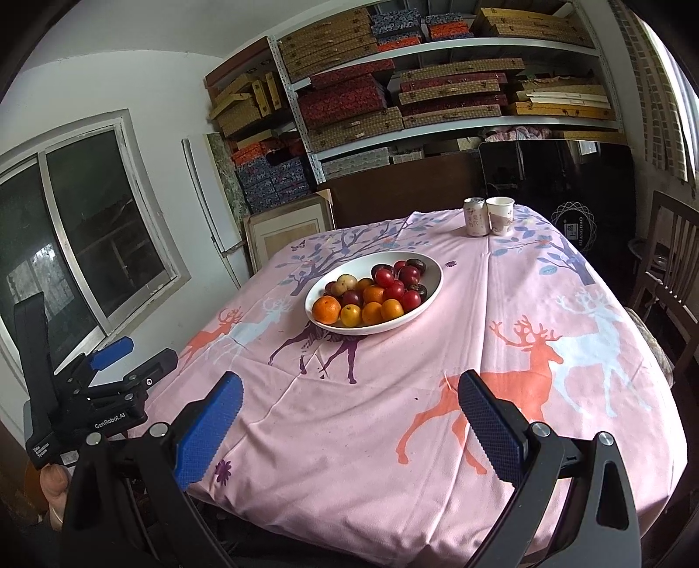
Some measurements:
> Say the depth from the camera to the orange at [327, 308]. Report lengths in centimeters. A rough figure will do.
43 cm.
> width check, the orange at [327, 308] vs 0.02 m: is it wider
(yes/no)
Yes.
